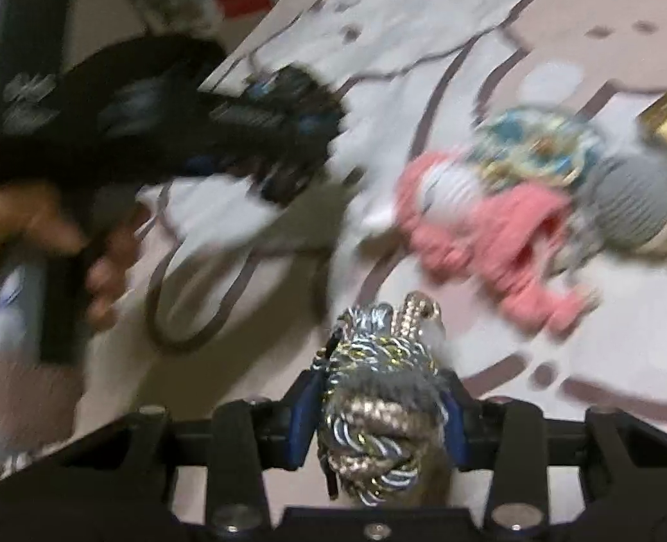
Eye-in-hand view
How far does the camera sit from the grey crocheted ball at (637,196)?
20.5 centimetres.
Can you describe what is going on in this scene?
A black gripper holds a bundle of shiny, braided cord above a pale surface patterned with brown lines and spots. A pink crocheted toy, a grey knitted item and a round blue patterned item lie nearby. On the left, a hand grips a black device.
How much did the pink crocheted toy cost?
The photo can't tell us what the toy cost.
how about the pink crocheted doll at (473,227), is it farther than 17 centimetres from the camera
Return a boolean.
True
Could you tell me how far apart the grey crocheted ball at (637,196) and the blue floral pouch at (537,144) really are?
8.0 centimetres.
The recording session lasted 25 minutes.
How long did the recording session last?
25 minutes
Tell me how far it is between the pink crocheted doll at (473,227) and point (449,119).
14.3 centimetres.
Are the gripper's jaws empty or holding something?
Holding something
